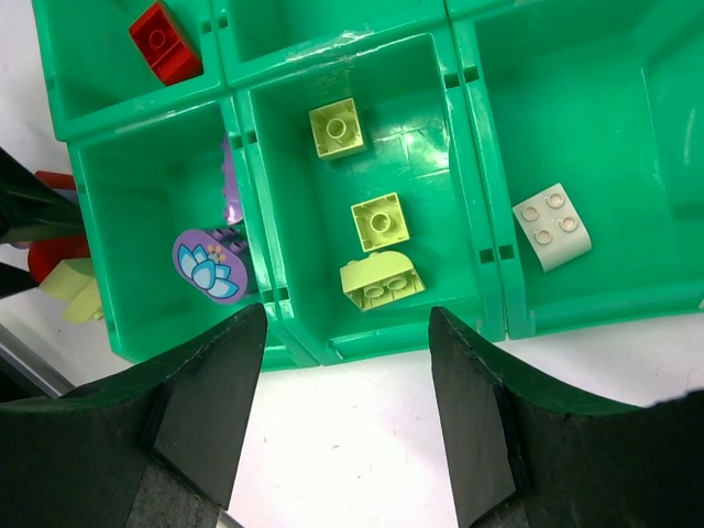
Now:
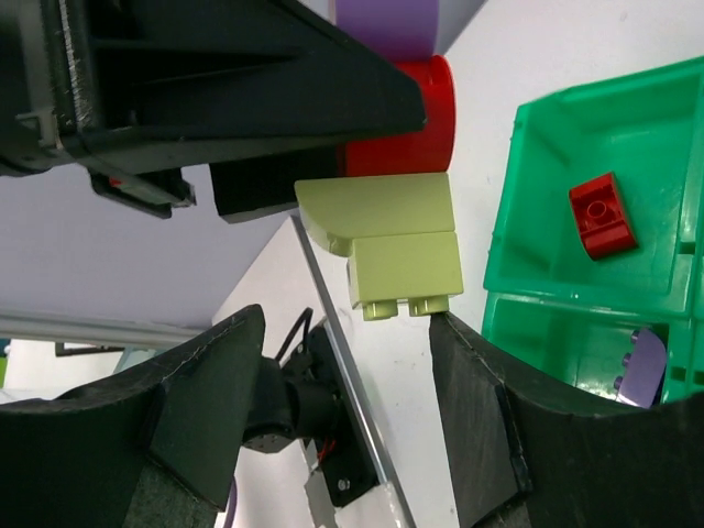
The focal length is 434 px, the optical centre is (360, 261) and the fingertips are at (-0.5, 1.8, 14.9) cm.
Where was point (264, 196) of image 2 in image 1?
out of view
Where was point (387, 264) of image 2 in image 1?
out of view
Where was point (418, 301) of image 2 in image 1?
out of view
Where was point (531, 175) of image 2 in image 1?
[69, 8]
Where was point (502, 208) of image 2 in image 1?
[42, 44]
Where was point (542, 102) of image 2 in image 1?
out of view
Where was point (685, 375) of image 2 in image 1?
[242, 140]
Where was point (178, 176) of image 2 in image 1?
out of view
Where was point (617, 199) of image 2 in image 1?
[171, 24]
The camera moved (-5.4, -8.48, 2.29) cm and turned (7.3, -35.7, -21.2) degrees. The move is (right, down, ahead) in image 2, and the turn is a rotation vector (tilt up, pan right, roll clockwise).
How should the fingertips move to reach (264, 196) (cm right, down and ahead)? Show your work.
Same point in image 1: out of view, so can't triangulate
Depth ≈ 17.8 cm
Right of the camera = (x − centre x) × depth ÷ focal length = (264 − 360) × 17.8 ÷ 434 = -3.9 cm
Down from the camera = (y − centre y) × depth ÷ focal length = (196 − 261) × 17.8 ÷ 434 = -2.7 cm
Offset = (right, down, depth) − fingertips = (-3.9, -2.7, 17.8) − (-0.5, 1.8, 14.9) = (-3.4, -4.5, 2.9) cm
If I closed now, would that point be between the fingertips? no
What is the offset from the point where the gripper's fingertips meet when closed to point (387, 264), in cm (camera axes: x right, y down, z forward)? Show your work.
Same point in image 1: out of view, so can't triangulate
Depth ≈ 12.7 cm
Right of the camera = (x − centre x) × depth ÷ focal length = (387 − 360) × 12.7 ÷ 434 = 0.8 cm
Down from the camera = (y − centre y) × depth ÷ focal length = (264 − 261) × 12.7 ÷ 434 = 0.1 cm
Offset = (right, down, depth) − fingertips = (0.8, 0.1, 12.7) − (-0.5, 1.8, 14.9) = (1.3, -1.7, -2.2) cm
If I closed now, would that point be between the fingertips? no
